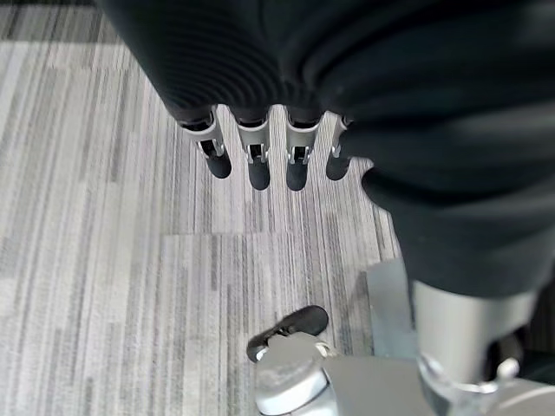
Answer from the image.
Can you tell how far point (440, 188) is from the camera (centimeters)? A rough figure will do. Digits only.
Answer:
6
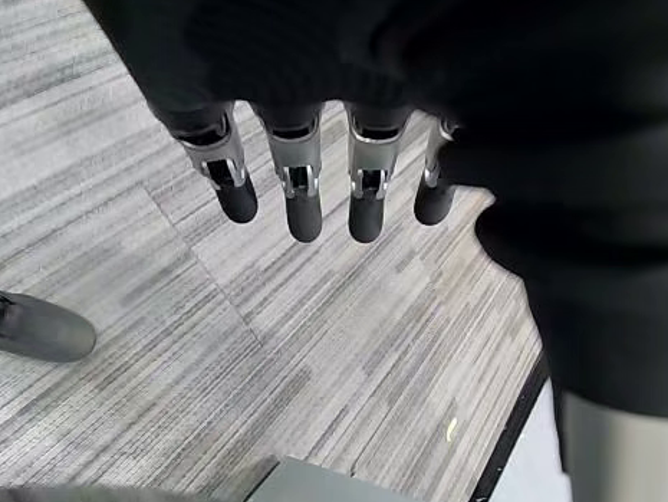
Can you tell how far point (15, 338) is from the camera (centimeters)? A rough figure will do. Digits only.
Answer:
46
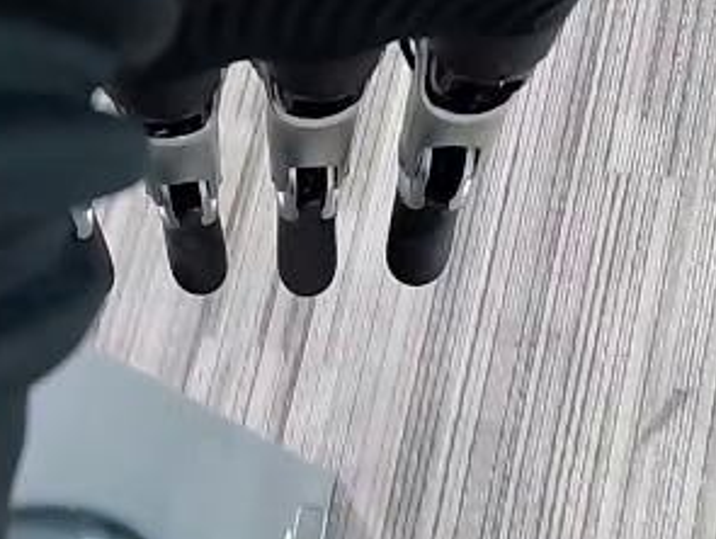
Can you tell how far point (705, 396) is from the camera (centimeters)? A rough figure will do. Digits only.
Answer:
61
